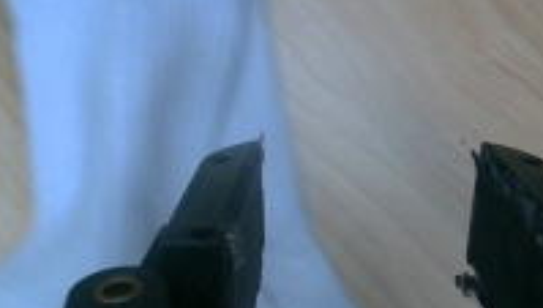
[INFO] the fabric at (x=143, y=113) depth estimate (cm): 17.3
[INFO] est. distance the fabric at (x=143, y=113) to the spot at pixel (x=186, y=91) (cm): 1.4
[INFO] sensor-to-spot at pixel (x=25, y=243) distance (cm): 16.1
